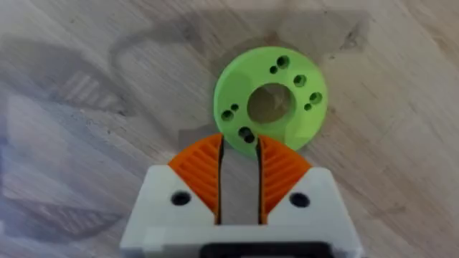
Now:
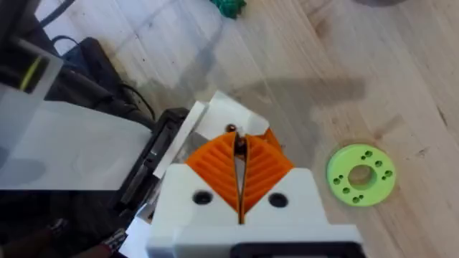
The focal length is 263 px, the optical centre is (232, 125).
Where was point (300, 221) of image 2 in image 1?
on the gripper
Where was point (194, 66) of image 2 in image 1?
out of view
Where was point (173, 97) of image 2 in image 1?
out of view
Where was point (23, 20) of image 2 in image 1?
moved
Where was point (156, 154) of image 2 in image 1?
out of view
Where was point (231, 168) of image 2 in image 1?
on the gripper
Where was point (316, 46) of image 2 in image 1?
out of view
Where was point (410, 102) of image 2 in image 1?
out of view
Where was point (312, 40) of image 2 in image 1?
out of view
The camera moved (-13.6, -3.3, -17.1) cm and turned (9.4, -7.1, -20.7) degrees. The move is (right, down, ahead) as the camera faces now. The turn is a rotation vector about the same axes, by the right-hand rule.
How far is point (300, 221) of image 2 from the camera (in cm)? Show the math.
Match in image 1: it moves with the camera, so can't triangulate
Depth by eye ≈ 10.5 cm
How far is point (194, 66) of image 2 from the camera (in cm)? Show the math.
Match in image 1: out of view, so can't triangulate
Depth by eye ≈ 40.0 cm
